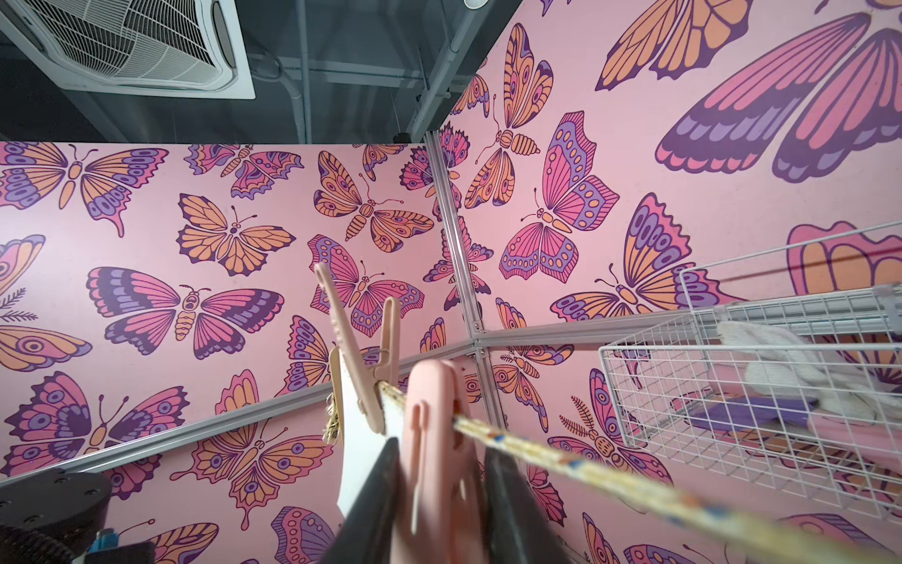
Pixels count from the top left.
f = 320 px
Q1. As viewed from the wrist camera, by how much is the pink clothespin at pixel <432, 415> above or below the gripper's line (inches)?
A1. Up 1.0 inches.

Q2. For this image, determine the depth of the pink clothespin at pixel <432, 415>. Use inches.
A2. 3.0 inches.

